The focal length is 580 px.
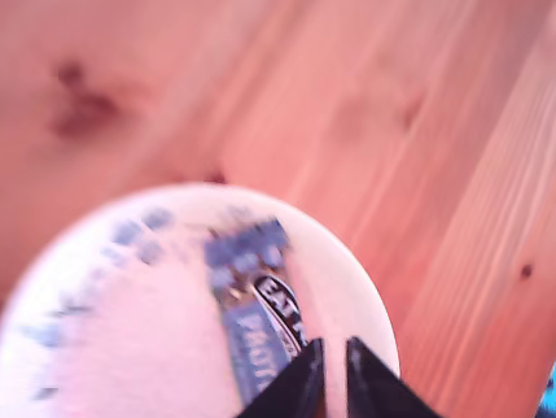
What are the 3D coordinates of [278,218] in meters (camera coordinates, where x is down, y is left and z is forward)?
(0.006, 0.000, 0.348)

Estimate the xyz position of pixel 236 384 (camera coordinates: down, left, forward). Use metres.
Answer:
(0.097, 0.023, 0.322)

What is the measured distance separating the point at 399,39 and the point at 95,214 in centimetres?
23.6

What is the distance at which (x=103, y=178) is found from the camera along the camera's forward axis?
1.243 ft

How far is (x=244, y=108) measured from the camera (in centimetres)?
39.5

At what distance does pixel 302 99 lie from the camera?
39.7 centimetres

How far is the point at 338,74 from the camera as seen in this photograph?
40.3 cm

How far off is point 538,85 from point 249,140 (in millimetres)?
203

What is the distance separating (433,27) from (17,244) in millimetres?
310

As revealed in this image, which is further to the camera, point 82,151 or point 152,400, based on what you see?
point 82,151

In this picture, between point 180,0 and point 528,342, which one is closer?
point 528,342

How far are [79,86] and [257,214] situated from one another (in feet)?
0.51

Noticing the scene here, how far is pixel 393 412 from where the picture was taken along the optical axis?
9.3cm

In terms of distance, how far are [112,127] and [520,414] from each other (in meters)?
0.31

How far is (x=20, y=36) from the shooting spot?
0.42m

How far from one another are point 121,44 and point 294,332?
0.23 meters

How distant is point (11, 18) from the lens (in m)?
0.42

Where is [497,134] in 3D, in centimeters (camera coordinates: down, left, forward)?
(-5.0, -14.6, 38.6)

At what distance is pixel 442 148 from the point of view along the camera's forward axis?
15.08 inches

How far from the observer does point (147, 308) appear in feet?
1.08
